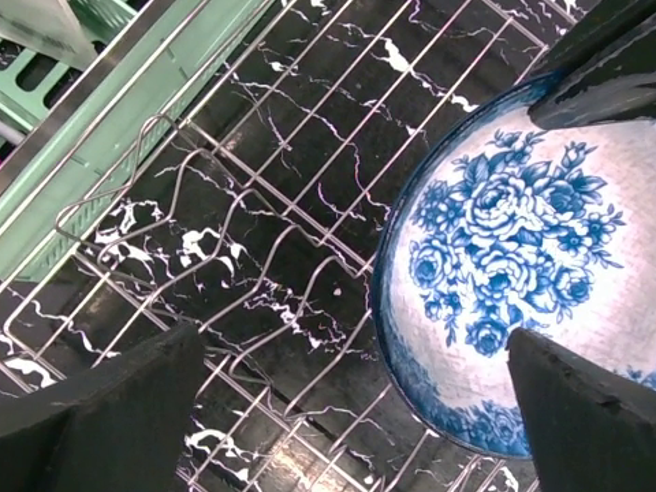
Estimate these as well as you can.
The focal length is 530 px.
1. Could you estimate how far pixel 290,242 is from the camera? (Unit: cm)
About 36.4cm.
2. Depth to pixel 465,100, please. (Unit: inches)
Approximately 14.7in.
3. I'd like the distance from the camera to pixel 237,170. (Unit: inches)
Around 14.5in.
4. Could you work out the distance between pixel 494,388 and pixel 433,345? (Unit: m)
~0.026m
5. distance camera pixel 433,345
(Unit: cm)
That's 17.7cm.
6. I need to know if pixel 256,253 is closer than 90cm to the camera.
Yes.
